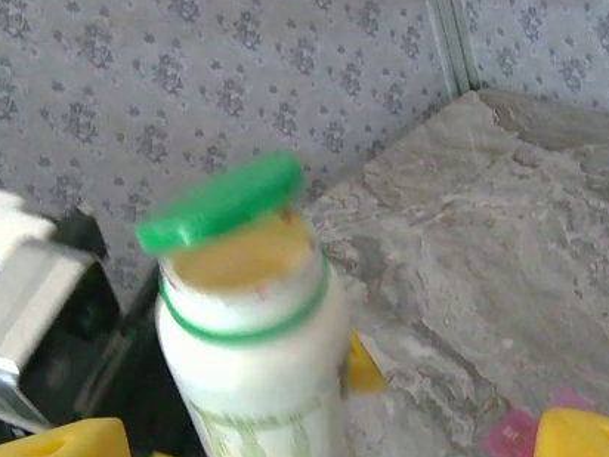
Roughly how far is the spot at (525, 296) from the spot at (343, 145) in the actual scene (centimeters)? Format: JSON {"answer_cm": 40.9}
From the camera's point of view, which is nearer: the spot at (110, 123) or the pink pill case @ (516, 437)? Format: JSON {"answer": "pink pill case @ (516, 437)"}
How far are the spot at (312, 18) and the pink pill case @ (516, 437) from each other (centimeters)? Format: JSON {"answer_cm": 57.4}
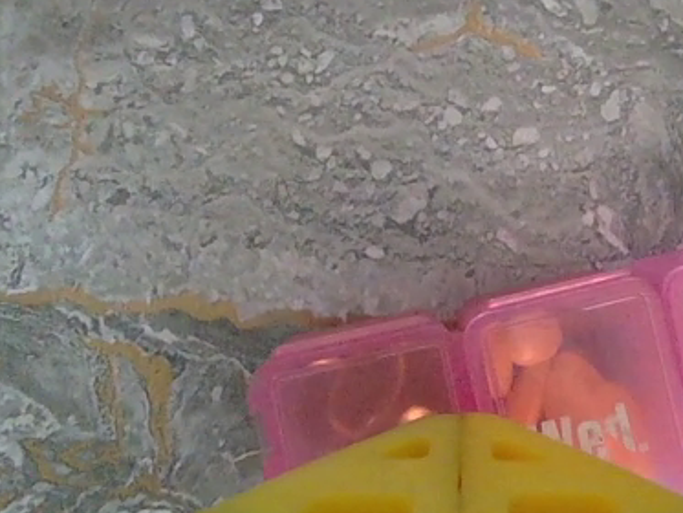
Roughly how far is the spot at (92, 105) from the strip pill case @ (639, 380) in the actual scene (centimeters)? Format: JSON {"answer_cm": 9.3}
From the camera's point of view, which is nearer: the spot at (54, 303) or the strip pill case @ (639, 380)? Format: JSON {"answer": "strip pill case @ (639, 380)"}
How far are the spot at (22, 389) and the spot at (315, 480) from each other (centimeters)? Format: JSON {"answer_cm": 6.6}
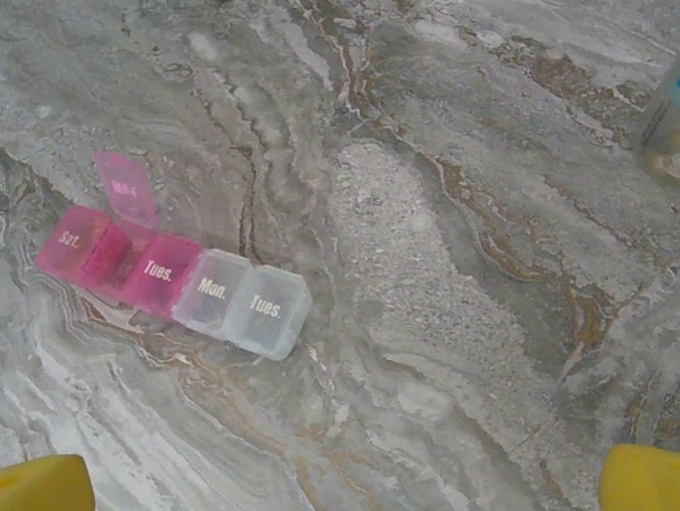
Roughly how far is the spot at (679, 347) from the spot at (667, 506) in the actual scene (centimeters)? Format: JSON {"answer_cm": 18.2}
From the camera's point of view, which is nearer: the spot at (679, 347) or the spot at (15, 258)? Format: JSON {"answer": "spot at (679, 347)"}
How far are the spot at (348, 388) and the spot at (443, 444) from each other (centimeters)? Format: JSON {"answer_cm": 4.9}
